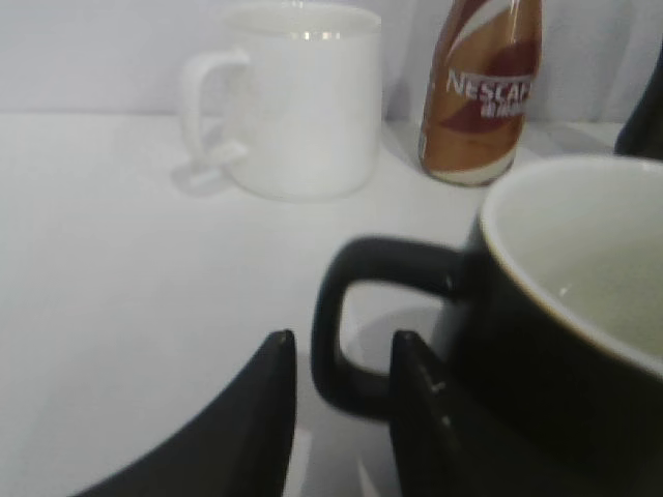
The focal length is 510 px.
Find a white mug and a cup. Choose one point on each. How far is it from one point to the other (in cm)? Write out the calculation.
White mug: at (303, 116), depth ≈ 24.8 cm
Cup: at (551, 325), depth ≈ 8.4 cm
Difference across the image ≈ 8.7 cm
Depth difference = 24.8 - 8.4 = 16.4 cm
Distance = √(difference across the image² + depth difference²) = √(8.7² + 16.4²) = 18.6 cm
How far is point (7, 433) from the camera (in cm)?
15.0
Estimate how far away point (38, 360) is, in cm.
17.3
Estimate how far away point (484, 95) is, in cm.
26.7
